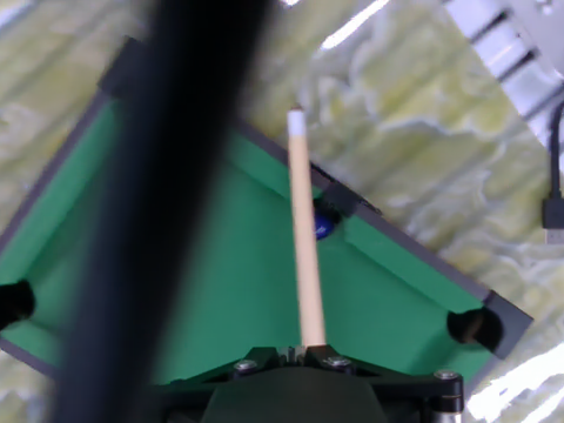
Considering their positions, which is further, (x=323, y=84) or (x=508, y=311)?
(x=323, y=84)

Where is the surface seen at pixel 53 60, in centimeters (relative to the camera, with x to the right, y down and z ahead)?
(-17.8, -11.8, 42.3)

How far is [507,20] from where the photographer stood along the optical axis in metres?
0.431

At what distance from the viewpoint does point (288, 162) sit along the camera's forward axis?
0.369 meters

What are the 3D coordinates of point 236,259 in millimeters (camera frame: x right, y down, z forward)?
(-34, 36, 398)

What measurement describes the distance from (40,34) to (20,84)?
4.1cm

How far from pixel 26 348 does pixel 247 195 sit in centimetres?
19.1

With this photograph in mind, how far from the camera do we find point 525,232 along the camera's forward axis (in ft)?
1.503

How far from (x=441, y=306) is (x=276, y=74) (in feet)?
0.737

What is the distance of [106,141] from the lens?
14.30 inches

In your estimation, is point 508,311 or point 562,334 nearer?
point 508,311

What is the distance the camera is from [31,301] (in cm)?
39.5

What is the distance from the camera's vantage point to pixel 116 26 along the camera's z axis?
42.1cm

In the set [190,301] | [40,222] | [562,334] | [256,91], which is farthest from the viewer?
[562,334]

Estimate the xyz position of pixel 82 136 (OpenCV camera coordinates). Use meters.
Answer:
(-0.133, -0.050, 0.362)

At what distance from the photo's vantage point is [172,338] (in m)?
0.405

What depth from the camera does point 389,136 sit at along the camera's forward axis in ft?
1.447

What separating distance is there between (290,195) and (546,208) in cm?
22.7

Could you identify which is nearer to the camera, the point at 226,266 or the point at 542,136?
the point at 226,266

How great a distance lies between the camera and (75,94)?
0.427 m

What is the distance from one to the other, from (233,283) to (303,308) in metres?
0.061

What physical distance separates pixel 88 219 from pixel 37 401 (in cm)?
19.2

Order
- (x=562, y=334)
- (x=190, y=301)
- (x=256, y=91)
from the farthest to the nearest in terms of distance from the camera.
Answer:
(x=562, y=334) → (x=256, y=91) → (x=190, y=301)
